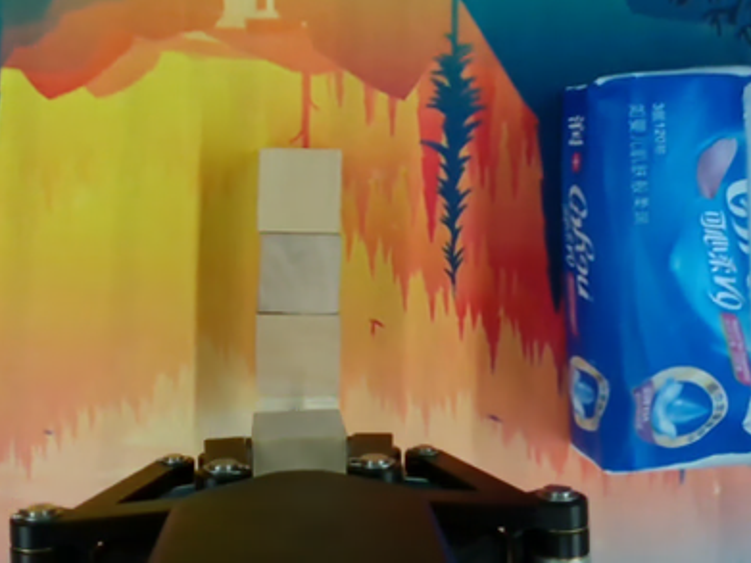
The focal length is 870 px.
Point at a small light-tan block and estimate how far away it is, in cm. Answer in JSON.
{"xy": [294, 339], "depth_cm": 30.5}
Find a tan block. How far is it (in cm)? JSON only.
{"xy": [300, 171], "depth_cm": 30.3}
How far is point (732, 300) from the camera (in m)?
0.295
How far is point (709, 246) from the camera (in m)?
0.295
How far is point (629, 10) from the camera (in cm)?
33.8
